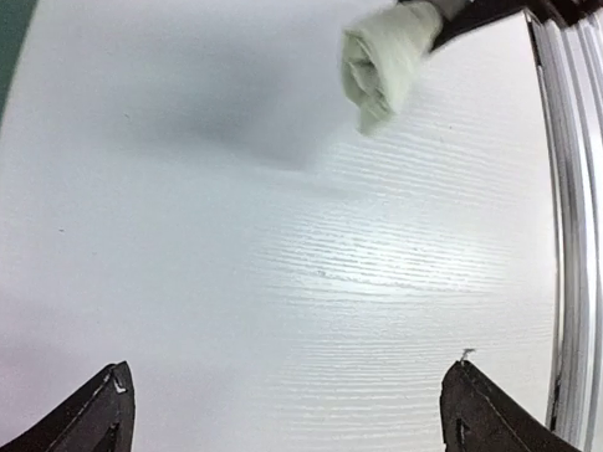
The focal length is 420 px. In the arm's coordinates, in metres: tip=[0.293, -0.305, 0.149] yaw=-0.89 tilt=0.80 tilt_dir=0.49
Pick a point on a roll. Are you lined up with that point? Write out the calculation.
Roll: at (388, 63)
Spot straight below the gripper: (243, 349)
Offset right in the picture ≈ 0.054 m
Offset up in the picture ≈ 0.126 m
Picture right, in the arm's axes = (cos(yaw), sin(yaw)) = (cos(-0.89), sin(-0.89)) = (0.629, -0.777)
Picture up, in the arm's axes = (-sin(yaw), cos(yaw)) = (0.777, 0.629)
Move = offset right · picture right + offset up · picture up = 0.054 · (0.629, -0.777) + 0.126 · (0.777, 0.629) = (0.132, 0.037) m
Goal = tip + move = (0.293, -0.305) + (0.132, 0.037) = (0.425, -0.268) m
Length of the move = √(0.132² + 0.037²) = 0.137 m
Lined up (within 0.02 m)? 0.137 ≥ 0.02, so no
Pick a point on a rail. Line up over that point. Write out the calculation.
Rail: at (593, 194)
Spot straight below the gripper: (243, 349)
Offset right in the picture ≈ 0.290 m
Offset up in the picture ≈ 0.101 m
Picture right, in the arm's axes = (cos(yaw), sin(yaw)) = (cos(-0.89), sin(-0.89)) = (0.629, -0.777)
Picture up, in the arm's axes = (-sin(yaw), cos(yaw)) = (0.777, 0.629)
Move = offset right · picture right + offset up · picture up = 0.290 · (0.629, -0.777) + 0.101 · (0.777, 0.629) = (0.261, -0.162) m
Goal = tip + move = (0.293, -0.305) + (0.261, -0.162) = (0.554, -0.467) m
Length of the move = √(0.261² + (-0.162)²) = 0.307 m
Lined up to begin with (within 0.02 m)? 0.307 ≥ 0.02, so no
